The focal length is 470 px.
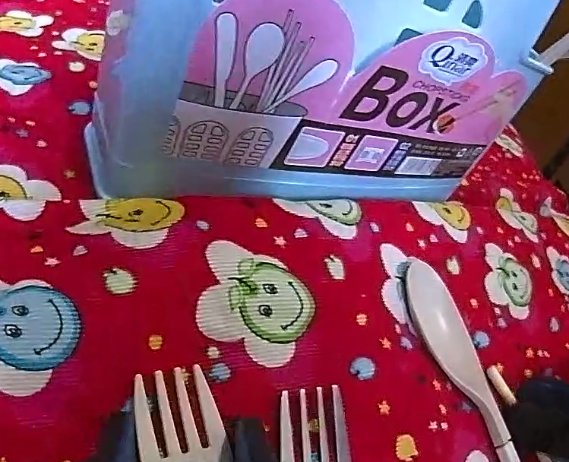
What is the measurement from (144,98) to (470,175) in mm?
245

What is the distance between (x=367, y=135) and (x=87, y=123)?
0.12 m

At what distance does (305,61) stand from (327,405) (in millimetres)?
104

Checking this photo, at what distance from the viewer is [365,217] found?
0.19m

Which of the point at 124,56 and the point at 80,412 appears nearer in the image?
the point at 80,412

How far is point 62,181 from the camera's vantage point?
0.17 metres

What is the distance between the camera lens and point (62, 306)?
11.4cm

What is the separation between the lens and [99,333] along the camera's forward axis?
0.379 feet

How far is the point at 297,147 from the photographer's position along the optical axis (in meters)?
0.17

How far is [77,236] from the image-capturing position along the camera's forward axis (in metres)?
0.14

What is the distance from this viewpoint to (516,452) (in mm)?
151

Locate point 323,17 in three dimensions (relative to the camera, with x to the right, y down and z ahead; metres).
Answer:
(0.013, -0.062, 0.127)

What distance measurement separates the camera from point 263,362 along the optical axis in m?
0.14

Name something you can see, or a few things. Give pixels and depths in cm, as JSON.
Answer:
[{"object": "white spoon", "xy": [451, 332], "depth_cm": 17.8}, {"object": "light-blue utensil box", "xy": [299, 36], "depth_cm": 13.0}]

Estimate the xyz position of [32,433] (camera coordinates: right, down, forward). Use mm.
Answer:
(-61, 49, 95)

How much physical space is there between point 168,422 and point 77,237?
64 millimetres

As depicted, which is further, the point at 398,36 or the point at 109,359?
the point at 398,36

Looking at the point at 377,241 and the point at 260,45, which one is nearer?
the point at 260,45
